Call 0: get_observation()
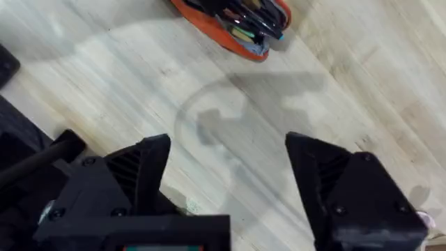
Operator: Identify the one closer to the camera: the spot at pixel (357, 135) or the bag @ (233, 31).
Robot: The bag @ (233, 31)
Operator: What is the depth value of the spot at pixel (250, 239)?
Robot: Approximately 20.3 inches
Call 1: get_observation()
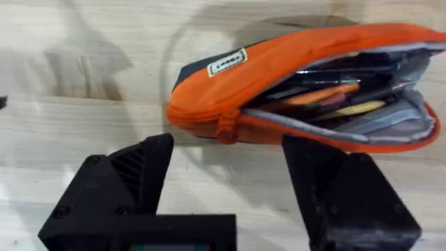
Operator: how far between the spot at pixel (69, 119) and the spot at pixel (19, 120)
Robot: Approximately 2.3 inches
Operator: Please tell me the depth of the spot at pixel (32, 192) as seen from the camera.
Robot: Approximately 12.4 inches
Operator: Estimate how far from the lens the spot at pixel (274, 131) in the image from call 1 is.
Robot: Approximately 7.4 inches
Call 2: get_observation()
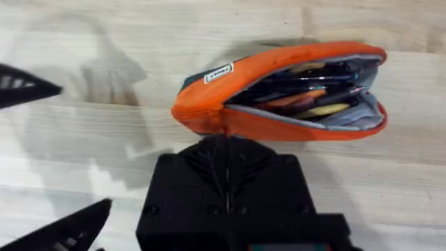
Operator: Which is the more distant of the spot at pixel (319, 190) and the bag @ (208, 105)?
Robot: The spot at pixel (319, 190)
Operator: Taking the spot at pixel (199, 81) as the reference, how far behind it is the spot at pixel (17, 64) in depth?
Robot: Approximately 2.1 inches
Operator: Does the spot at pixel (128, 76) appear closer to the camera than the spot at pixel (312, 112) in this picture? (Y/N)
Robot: N
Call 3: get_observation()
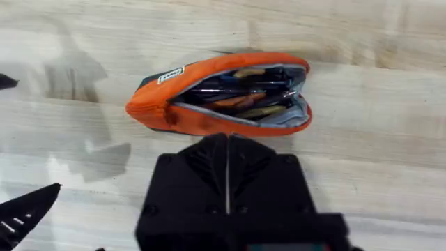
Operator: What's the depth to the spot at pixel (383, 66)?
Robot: Approximately 14.1 inches
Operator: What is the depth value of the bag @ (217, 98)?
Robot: Approximately 13.3 inches
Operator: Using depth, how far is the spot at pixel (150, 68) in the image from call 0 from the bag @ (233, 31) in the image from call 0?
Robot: Approximately 6.3 inches
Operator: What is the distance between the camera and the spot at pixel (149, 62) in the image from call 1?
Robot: Approximately 10.5 inches
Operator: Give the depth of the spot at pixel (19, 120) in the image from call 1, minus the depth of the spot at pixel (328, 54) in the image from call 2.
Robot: 2.5 inches
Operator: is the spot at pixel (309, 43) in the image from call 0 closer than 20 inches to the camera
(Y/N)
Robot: Y
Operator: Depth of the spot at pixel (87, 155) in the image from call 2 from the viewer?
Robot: Approximately 14.5 inches
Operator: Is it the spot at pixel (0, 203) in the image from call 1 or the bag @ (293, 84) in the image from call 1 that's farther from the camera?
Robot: The spot at pixel (0, 203) in the image from call 1
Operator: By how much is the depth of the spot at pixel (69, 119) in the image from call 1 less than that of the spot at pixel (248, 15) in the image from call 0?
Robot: 4.2 inches
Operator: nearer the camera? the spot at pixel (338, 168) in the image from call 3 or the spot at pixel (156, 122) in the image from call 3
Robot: The spot at pixel (156, 122) in the image from call 3
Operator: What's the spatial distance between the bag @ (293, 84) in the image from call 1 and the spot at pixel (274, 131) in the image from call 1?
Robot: Approximately 2.6 inches
